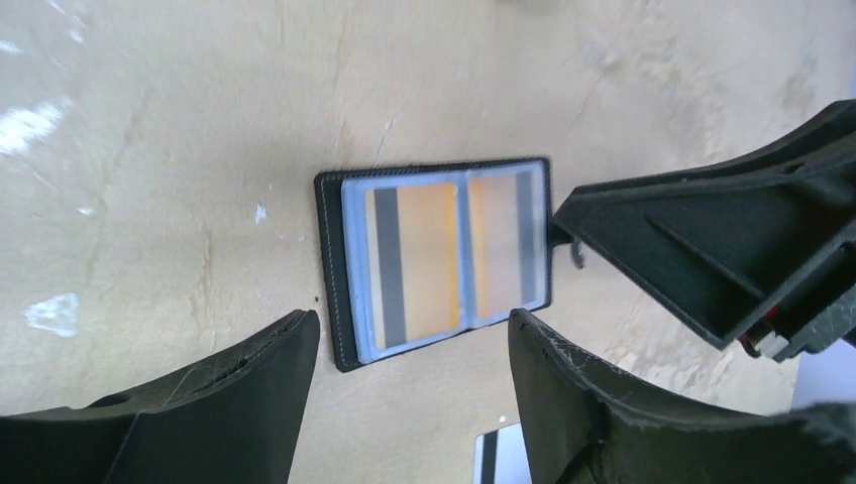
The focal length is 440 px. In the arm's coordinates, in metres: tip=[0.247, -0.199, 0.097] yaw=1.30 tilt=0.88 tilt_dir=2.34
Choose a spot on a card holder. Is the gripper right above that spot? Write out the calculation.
Card holder: at (435, 252)
Going straight down, the gripper lands at: (335, 282)
Error right in the image: about 0.057 m
Error up in the image: about 0.013 m
Image right, in the arm's axes = (cos(yaw), sin(yaw)) = (cos(1.30), sin(1.30)) = (0.267, 0.964)
Image up, in the arm's axes = (-sin(yaw), cos(yaw)) = (-0.964, 0.267)
Move = error right * image right + error up * image up = 0.057 * (0.267, 0.964) + 0.013 * (-0.964, 0.267) = (0.003, 0.058) m
Goal = tip + move = (0.247, -0.199) + (0.003, 0.058) = (0.250, -0.141) m
Length of the move = sqrt(0.003^2 + 0.058^2) = 0.058 m
Lined up (within 0.02 m)? 0.058 >= 0.02, so no
